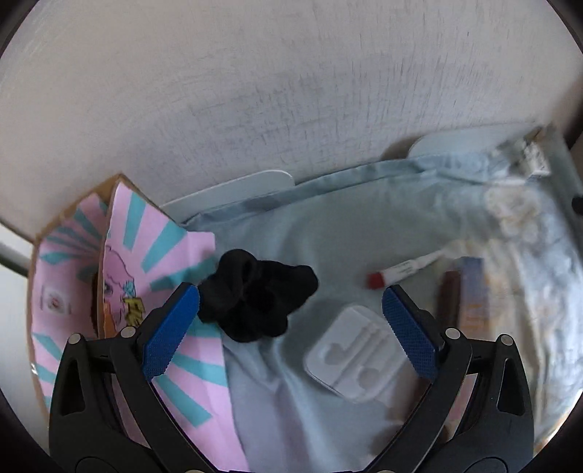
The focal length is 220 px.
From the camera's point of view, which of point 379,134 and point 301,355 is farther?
point 379,134

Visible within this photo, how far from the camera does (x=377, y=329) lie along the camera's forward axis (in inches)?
5.29

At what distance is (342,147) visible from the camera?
18.0cm

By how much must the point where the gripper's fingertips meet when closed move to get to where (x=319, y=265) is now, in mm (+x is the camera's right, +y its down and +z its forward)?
(20, -12, 31)

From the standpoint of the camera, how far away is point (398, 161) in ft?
0.581

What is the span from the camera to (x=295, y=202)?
0.605 ft

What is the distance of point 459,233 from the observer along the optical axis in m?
0.146

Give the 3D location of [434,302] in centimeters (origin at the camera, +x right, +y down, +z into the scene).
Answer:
(10.2, 4.9, 13.3)

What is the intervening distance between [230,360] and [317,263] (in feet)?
0.323

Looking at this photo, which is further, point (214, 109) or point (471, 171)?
point (471, 171)

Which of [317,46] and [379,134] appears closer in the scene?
[317,46]

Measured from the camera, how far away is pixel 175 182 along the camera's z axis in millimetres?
170

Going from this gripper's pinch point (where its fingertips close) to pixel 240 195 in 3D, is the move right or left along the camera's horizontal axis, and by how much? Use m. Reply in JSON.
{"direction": "left", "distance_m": 0.046}

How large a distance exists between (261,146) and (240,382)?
0.588 feet

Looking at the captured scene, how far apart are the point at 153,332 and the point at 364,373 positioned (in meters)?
0.129

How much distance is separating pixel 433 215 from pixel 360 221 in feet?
0.208

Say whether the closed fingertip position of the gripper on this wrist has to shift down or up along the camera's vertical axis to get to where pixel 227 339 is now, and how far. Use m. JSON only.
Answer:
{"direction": "down", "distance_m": 0.044}

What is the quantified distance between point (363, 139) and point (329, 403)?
0.208 metres

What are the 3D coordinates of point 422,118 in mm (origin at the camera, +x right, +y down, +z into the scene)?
(117, -103, 157)

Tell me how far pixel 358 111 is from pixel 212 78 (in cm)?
10.7

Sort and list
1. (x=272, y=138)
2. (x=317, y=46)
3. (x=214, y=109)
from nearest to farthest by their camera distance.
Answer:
1. (x=317, y=46)
2. (x=214, y=109)
3. (x=272, y=138)

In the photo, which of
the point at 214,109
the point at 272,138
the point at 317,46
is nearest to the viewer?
the point at 317,46

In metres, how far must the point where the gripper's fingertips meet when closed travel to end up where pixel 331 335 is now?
0.044

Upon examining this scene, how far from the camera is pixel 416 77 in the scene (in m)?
0.121

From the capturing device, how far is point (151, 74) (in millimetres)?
86

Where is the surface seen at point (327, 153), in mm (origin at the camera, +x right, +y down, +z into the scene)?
(30, -69, 182)

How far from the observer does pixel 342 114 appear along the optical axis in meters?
0.149
